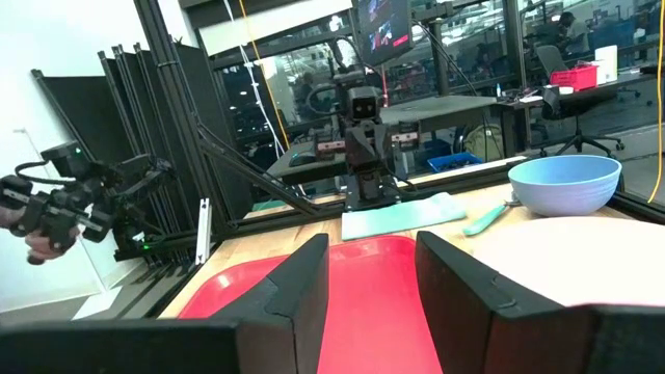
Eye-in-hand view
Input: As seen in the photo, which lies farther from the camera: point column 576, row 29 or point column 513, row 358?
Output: point column 576, row 29
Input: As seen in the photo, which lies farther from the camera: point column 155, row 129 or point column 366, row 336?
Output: point column 155, row 129
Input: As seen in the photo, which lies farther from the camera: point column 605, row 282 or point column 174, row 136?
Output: point column 174, row 136
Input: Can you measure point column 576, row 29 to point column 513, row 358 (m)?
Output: 4.34
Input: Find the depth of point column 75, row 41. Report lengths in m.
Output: 2.42
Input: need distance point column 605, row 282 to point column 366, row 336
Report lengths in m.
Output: 0.27
